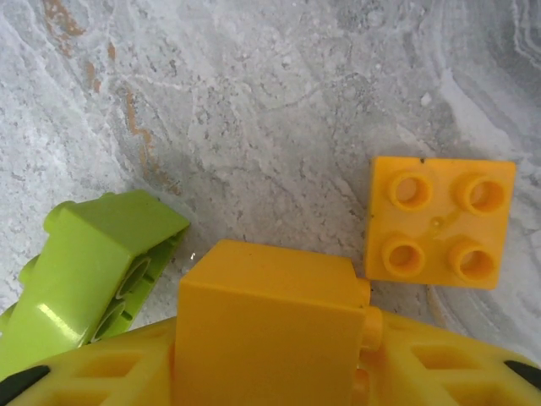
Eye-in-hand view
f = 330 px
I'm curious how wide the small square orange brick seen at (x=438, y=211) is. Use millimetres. That'd be about 32 mm.
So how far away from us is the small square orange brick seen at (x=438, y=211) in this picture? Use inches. Somewhere near 3.1 in.
